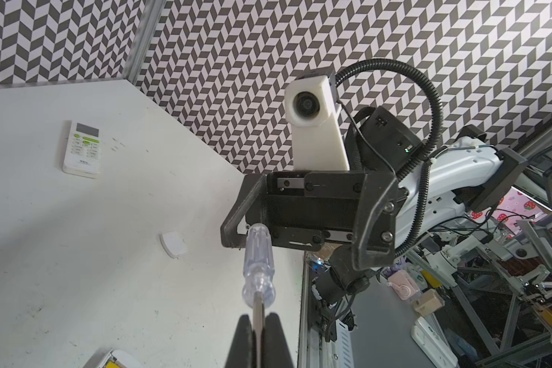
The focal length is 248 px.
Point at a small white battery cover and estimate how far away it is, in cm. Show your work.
Pixel: (173, 245)
Endpoints: (167, 231), (179, 256)
Apparent span = sqrt((179 - 167)**2 + (256 - 231)**2) = 28 px
Real span ~ 4.7 cm
Depth = focal length * real span / apparent span = 248 * 4.7 / 28 = 41.6 cm
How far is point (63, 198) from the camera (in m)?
0.385
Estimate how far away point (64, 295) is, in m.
0.302
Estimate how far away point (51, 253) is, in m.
0.324
